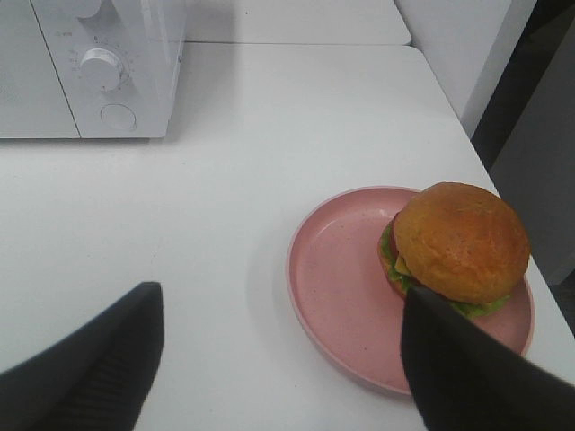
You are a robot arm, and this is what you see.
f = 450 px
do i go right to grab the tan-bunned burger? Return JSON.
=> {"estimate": true}
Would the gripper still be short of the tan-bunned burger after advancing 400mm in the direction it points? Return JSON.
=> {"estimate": false}
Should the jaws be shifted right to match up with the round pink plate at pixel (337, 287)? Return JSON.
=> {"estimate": true}
